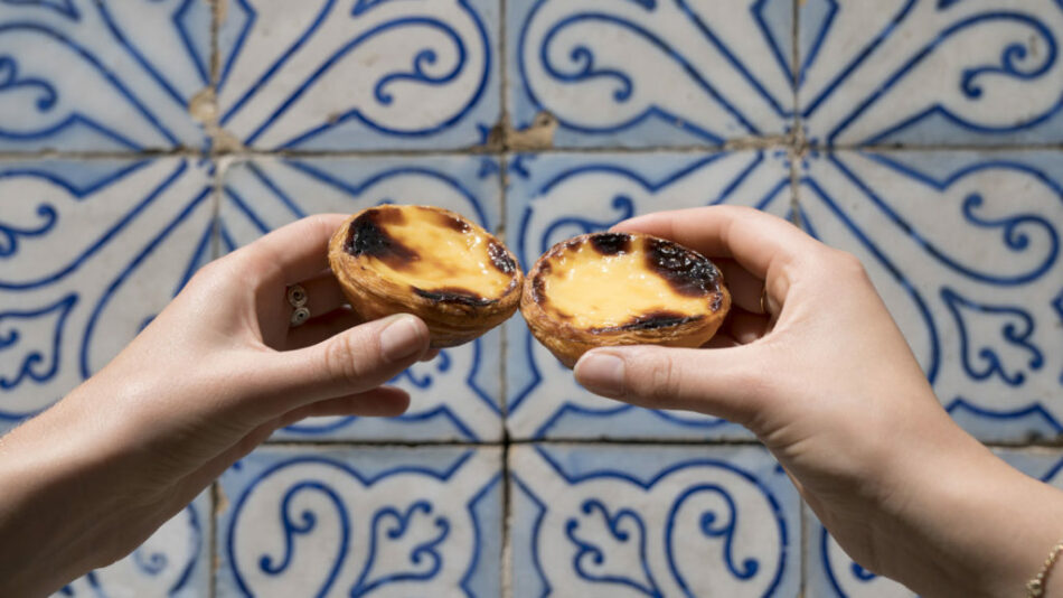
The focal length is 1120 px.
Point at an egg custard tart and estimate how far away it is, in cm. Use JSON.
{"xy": [621, 293], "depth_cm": 39.4}
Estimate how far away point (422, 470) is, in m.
0.496
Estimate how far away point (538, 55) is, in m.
0.503
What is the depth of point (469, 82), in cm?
50.4
